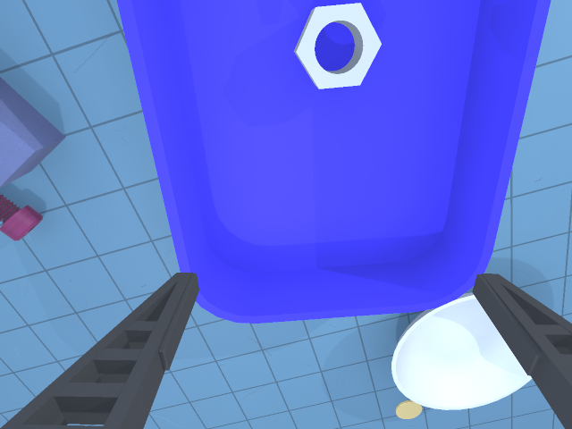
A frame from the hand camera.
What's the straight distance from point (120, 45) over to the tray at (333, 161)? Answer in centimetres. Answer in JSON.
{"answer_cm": 11.8}
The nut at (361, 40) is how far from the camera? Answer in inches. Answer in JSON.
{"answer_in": 6.0}
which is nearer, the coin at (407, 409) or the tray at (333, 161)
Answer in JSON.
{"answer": "tray"}
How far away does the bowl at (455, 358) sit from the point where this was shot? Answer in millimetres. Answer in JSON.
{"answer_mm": 261}
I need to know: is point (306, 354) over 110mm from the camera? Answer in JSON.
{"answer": true}
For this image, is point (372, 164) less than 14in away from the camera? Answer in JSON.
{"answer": true}
